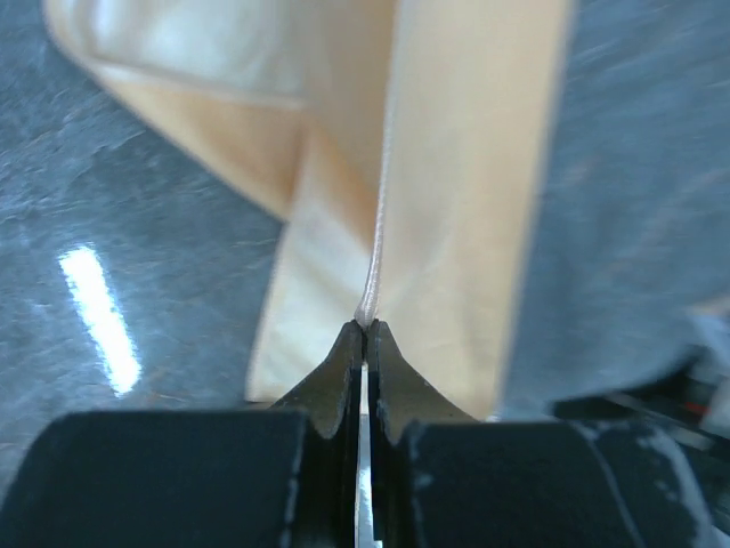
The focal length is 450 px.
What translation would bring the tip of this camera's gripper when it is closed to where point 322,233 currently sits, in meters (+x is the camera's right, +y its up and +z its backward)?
(-0.032, 0.047, -0.153)

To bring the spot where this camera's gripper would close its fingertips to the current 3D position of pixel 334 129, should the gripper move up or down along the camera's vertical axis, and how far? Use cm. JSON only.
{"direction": "up", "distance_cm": 11.4}

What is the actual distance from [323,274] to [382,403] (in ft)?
0.76

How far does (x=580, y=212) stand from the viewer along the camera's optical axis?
0.38 meters

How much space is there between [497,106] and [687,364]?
8.62 inches

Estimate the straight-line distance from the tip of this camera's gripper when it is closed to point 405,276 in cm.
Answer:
19.3

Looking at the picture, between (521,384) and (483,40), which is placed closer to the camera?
(483,40)

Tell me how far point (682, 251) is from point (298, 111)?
1.291ft

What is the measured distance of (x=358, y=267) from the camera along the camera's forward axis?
317 mm

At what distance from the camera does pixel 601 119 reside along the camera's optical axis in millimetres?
367

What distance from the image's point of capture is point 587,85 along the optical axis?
13.97 inches

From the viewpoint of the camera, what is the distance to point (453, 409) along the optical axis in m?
0.08

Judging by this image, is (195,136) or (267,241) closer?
(195,136)

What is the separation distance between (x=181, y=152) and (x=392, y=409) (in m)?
0.24

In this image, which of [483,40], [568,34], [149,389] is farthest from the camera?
[568,34]

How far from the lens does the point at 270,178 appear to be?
0.28m

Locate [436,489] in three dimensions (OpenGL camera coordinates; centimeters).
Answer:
(0.5, -1.5, -3.1)

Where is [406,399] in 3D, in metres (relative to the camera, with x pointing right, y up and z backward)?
(0.007, -0.023, -0.085)

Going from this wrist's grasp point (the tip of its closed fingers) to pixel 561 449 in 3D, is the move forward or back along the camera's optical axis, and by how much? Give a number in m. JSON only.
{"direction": "back", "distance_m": 0.117}

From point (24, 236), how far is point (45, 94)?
0.08m

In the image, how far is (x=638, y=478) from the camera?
31 millimetres

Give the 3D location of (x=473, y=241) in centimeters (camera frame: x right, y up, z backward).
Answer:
(8.0, 2.7, -35.1)

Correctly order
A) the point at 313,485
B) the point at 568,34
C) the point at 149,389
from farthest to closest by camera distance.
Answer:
the point at 568,34 → the point at 149,389 → the point at 313,485

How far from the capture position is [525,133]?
1.125 feet

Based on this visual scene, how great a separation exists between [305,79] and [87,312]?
0.19 meters

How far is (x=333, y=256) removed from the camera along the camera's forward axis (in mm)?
309

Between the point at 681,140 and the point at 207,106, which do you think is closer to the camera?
the point at 207,106
